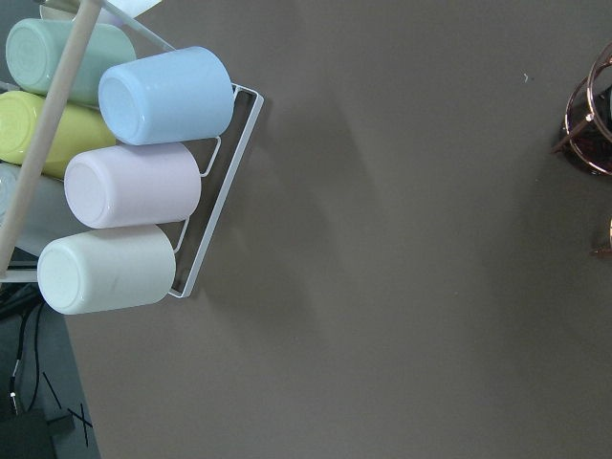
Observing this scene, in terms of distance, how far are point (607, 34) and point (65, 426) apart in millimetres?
1646

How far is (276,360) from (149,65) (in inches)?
11.24

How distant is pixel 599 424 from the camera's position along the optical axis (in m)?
0.352

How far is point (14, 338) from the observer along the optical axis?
1.484 m

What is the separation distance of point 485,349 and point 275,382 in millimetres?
197

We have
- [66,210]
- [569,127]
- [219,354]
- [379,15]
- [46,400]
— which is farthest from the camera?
[46,400]

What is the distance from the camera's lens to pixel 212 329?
461mm

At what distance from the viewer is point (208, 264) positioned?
0.467 m

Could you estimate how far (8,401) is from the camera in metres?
1.439

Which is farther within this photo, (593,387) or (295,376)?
(295,376)

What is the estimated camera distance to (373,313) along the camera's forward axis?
412 mm

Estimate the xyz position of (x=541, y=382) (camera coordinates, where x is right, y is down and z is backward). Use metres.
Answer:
(0.194, 0.125, -0.366)

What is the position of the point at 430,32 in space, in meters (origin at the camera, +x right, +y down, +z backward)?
(0.115, -0.185, -0.411)

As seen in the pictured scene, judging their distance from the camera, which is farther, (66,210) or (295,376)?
(295,376)

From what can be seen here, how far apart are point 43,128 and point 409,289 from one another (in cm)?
32.3

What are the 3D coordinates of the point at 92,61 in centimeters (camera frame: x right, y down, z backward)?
(-17.9, -14.3, -37.2)

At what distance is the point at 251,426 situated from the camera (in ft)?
1.449

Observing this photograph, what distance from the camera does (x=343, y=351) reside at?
1.372 feet

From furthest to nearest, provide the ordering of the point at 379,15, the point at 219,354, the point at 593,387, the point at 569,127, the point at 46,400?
the point at 46,400 > the point at 219,354 > the point at 379,15 > the point at 593,387 > the point at 569,127

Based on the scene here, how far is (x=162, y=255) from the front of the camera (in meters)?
0.372

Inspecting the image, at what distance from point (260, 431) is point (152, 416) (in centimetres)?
12.6

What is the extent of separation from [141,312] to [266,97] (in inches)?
10.58
